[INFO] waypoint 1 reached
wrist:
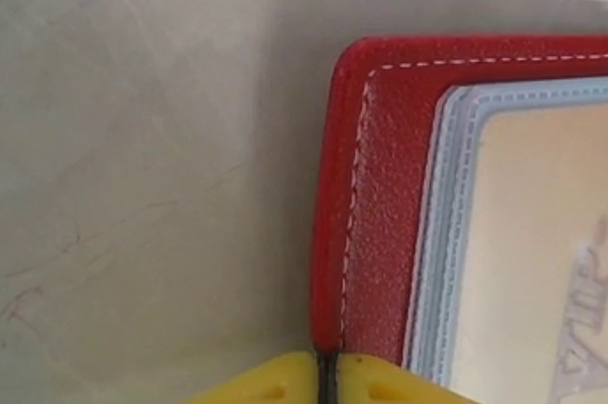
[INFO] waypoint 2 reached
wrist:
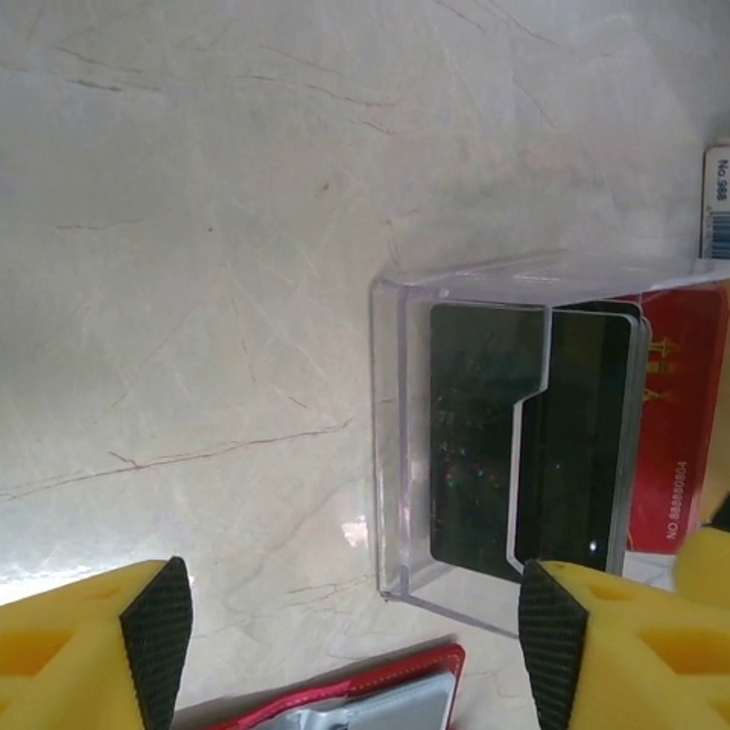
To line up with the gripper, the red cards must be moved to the left in this image.
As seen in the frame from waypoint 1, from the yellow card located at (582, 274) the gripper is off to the left.
